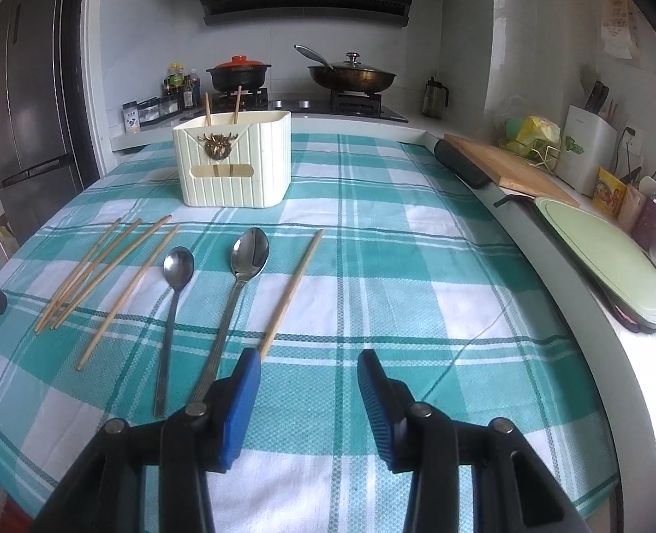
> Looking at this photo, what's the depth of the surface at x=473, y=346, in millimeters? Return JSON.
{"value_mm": 223}
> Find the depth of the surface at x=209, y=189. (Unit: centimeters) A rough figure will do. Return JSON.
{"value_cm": 37}
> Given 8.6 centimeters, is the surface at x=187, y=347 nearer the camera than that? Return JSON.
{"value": false}
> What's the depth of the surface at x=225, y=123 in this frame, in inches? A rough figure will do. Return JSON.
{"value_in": 16}
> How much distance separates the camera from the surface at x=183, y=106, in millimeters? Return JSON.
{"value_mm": 1012}
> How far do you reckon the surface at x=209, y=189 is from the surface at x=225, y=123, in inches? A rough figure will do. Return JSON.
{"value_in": 6}
